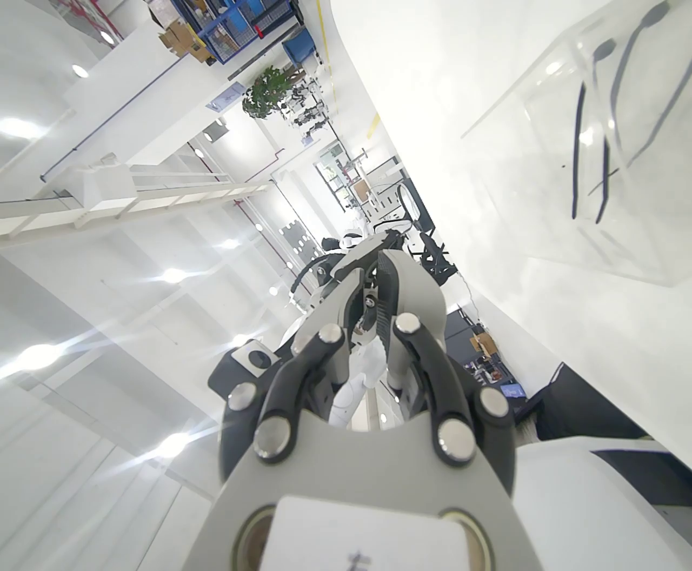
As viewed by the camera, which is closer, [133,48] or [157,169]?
[133,48]

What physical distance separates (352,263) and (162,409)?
17.594ft

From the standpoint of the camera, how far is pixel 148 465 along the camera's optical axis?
370.7 centimetres

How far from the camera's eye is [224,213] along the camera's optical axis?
238.29 inches

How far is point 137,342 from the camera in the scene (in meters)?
3.676

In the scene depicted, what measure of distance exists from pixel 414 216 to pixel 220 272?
4.436 metres

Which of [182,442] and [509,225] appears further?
[182,442]

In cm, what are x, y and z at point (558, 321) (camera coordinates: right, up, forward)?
(20.0, -5.8, 25.1)

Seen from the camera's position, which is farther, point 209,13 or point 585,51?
point 209,13

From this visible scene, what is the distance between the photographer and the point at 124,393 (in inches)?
146.12

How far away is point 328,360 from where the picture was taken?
0.252 feet

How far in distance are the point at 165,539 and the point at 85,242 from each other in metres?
4.634

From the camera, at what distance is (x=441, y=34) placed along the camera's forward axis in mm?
185

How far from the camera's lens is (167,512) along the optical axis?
12.013 ft

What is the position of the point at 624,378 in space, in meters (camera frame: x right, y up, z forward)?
(0.213, -0.093, 0.199)

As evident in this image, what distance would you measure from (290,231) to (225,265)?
215.0 centimetres

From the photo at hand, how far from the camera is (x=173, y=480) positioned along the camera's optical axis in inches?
152.72
